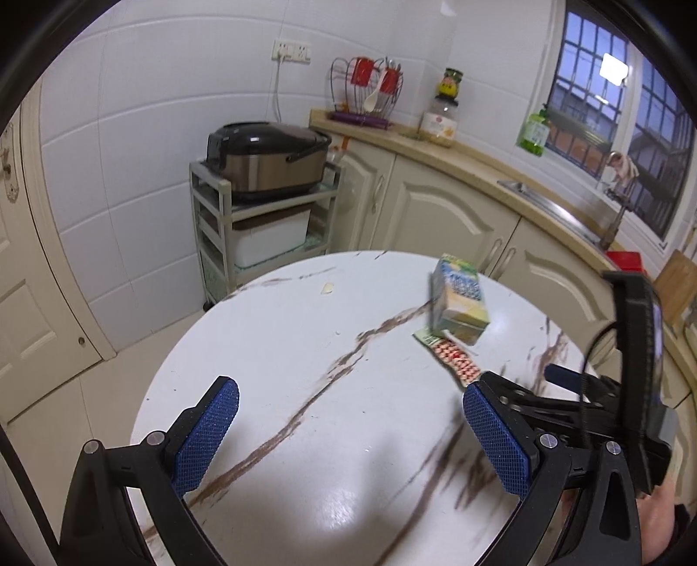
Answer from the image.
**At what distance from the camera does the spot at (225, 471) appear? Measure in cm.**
16.4 cm

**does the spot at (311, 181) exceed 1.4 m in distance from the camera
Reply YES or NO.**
NO

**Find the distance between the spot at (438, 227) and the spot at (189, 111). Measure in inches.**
34.5 in

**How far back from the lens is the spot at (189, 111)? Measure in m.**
0.607 m

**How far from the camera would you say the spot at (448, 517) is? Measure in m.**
0.167 m

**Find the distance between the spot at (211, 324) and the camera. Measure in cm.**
26.1 cm

